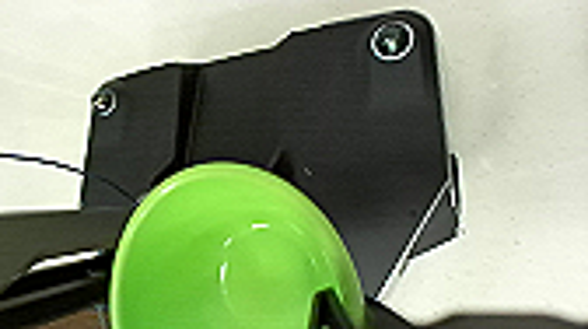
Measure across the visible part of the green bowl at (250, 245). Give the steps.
Actual span ≈ 11.1 cm
Edge pixels: (120, 245), (344, 245)
Apparent span = 344 - 120 = 224 px
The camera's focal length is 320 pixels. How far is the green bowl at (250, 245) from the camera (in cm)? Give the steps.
Distance = focal length * actual span / apparent span = 320 * 11.1 / 224 = 15.9 cm
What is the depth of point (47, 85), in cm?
114.7
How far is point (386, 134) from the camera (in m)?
0.414
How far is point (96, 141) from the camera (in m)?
0.621
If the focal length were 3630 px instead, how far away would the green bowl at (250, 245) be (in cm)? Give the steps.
Distance = focal length * actual span / apparent span = 3630 * 11.1 / 224 = 179.9 cm
